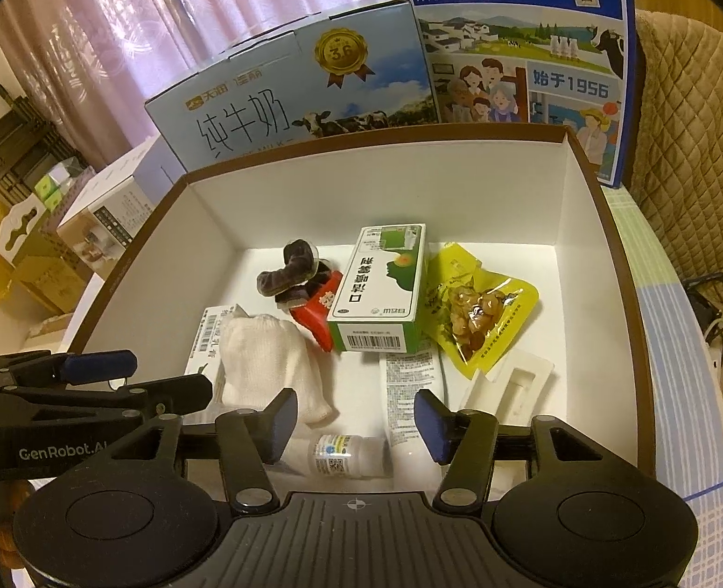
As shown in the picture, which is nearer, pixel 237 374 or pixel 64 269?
pixel 237 374

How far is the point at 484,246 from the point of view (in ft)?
0.951

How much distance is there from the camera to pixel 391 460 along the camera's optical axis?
196mm

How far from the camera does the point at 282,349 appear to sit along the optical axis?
229 millimetres

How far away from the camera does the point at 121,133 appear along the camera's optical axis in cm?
119.8

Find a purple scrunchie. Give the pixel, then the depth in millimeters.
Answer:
[291,270], 285 millimeters

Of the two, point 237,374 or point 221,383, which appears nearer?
point 237,374

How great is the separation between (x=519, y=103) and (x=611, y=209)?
142 millimetres

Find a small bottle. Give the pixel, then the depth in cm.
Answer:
[347,457], 19.6 cm

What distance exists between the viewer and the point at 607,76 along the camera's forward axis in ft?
0.680

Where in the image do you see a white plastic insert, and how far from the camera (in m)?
(511, 387), 0.196 m

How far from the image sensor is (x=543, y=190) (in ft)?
0.750

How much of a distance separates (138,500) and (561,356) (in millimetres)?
247

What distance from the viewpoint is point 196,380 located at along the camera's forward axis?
0.154m

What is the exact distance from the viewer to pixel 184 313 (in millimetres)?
313

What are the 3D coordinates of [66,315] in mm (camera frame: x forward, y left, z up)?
(971, 1120, -62)

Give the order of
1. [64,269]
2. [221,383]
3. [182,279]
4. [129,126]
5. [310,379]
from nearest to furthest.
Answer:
[310,379], [221,383], [182,279], [64,269], [129,126]

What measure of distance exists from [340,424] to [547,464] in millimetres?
188

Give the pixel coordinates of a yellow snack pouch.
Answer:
[478,308]

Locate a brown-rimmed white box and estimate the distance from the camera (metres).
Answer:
(604,251), 0.141 metres

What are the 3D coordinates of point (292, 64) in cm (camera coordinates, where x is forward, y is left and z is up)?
(26.3, 6.1, 20.9)

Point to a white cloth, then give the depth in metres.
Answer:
(263, 359), 0.227 metres

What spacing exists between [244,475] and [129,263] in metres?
0.264
